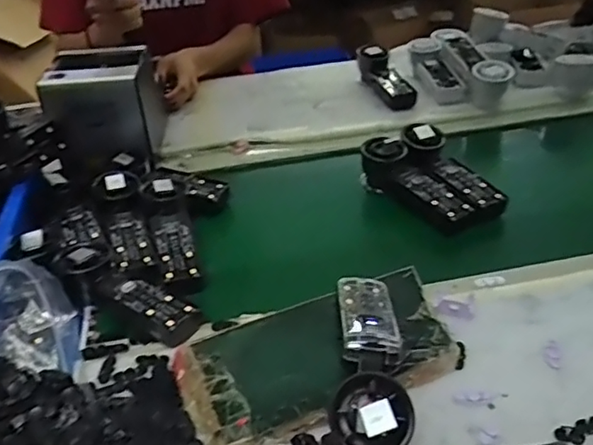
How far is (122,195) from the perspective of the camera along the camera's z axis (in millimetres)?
687

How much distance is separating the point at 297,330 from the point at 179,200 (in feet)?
0.86

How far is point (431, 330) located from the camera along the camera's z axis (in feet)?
1.62

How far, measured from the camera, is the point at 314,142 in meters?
0.86

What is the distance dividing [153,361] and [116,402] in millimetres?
49

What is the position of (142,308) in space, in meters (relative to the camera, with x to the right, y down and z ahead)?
(-0.147, 0.082, 0.534)

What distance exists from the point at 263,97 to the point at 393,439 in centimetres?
73.1

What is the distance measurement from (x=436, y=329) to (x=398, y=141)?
308 millimetres

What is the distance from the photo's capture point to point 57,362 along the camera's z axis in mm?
492

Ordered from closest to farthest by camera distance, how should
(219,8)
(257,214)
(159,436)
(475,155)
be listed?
(159,436)
(257,214)
(475,155)
(219,8)

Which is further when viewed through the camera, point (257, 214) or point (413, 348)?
point (257, 214)

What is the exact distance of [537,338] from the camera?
19.81 inches

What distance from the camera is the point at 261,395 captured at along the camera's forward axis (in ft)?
1.48

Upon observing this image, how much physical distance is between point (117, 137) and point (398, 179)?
37.5 centimetres

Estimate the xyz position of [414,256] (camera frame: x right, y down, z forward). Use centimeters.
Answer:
(15.4, 4.5, 74.2)

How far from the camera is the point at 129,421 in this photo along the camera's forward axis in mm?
451

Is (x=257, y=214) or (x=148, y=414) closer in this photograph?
(x=148, y=414)

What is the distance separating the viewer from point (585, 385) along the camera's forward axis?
458 mm

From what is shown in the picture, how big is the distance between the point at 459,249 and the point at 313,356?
0.940ft

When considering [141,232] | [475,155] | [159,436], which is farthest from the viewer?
[475,155]

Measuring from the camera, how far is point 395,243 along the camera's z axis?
75.2 centimetres

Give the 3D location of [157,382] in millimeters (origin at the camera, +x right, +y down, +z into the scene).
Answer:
(-119, 137, 484)
